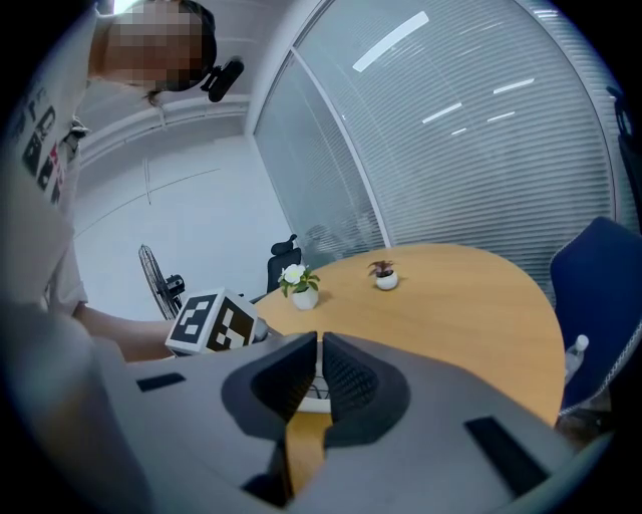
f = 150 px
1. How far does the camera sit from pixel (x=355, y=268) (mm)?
approx. 692 mm
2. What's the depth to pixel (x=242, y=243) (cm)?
approx. 152.6 cm
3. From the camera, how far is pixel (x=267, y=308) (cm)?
approx. 61.9 cm
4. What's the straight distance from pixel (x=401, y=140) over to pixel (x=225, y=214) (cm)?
approx. 170.3 cm
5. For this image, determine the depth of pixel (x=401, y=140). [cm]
approx. 53.4 cm
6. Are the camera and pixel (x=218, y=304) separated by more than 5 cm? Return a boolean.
true
